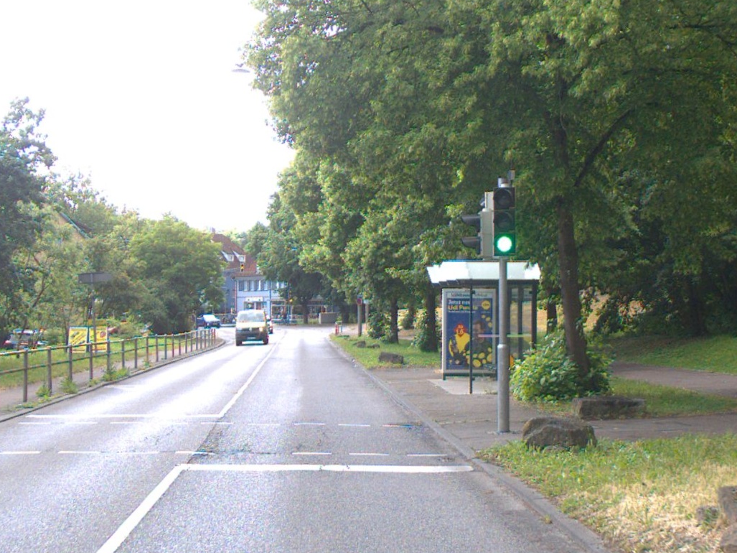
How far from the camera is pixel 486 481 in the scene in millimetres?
11657

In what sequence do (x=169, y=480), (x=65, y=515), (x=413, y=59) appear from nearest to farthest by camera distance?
(x=65, y=515) < (x=169, y=480) < (x=413, y=59)

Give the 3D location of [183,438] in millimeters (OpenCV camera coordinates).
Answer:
(-2577, 2142, 15972)

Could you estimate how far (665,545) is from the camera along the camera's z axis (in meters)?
7.48

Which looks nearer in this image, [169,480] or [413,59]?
[169,480]

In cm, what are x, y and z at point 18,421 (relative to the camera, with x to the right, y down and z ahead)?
(-564, 222, 1843)

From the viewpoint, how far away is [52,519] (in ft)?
30.5

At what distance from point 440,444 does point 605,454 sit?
9.47 feet

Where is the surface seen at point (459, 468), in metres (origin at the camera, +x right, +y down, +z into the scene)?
(1.01, 2.02, 12.77)

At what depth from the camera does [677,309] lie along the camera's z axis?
45.6m

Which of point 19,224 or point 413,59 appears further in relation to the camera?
point 19,224

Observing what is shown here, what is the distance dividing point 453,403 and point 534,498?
477 inches

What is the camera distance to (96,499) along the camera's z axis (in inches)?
410

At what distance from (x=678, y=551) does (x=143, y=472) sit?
666 centimetres

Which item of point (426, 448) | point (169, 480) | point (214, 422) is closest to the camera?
point (169, 480)

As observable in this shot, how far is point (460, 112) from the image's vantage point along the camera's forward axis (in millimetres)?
18235

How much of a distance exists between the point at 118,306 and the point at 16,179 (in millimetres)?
19689

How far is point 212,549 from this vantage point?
26.6 ft

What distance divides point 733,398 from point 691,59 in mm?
6081

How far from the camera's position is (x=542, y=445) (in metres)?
13.3

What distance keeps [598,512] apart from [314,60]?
36.8 feet

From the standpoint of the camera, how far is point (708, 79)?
71.2ft

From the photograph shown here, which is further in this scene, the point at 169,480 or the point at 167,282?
the point at 167,282
